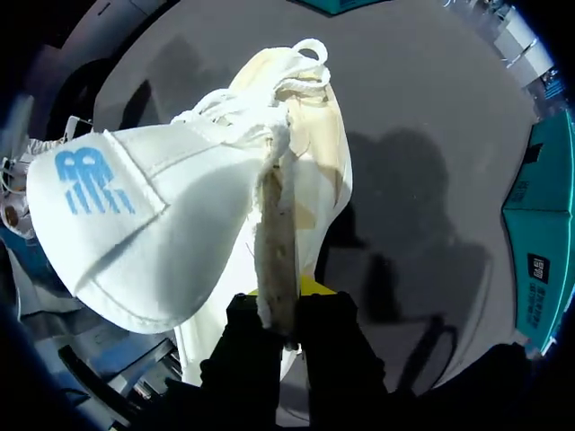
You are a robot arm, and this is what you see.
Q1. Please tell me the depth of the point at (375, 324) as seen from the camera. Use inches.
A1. 7 inches.

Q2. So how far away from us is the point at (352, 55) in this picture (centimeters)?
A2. 19 centimeters.

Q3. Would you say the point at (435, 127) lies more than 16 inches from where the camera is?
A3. Nope.

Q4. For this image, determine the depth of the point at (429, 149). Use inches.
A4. 7 inches.

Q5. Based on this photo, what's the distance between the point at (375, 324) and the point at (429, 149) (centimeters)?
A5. 22 centimeters.

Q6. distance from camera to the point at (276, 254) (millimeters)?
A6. 76 millimeters.

